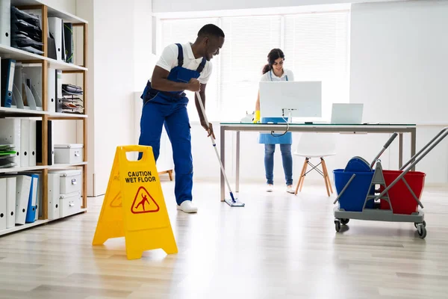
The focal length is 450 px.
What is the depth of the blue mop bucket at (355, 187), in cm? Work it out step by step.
Edge pixels: (353, 171), (353, 211)
True span ≈ 22.7 cm
Apparent span = 211 - 171 = 40 px
Depth = focal length * true span / apparent span = 450 * 22.7 / 40 = 255.4 cm
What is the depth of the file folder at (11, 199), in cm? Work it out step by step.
Edge pixels: (11, 176), (11, 227)
True span ≈ 27.9 cm
Apparent span = 227 - 176 = 51 px
Depth = focal length * true span / apparent span = 450 * 27.9 / 51 = 246.2 cm
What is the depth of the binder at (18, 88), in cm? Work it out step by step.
Edge pixels: (18, 62), (18, 108)
True span ≈ 26.2 cm
Apparent span = 108 - 62 = 46 px
Depth = focal length * true span / apparent span = 450 * 26.2 / 46 = 256.3 cm
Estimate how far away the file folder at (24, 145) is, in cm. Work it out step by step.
Edge pixels: (24, 119), (24, 166)
True span ≈ 27.2 cm
Apparent span = 166 - 119 = 47 px
Depth = focal length * true span / apparent span = 450 * 27.2 / 47 = 260.4 cm
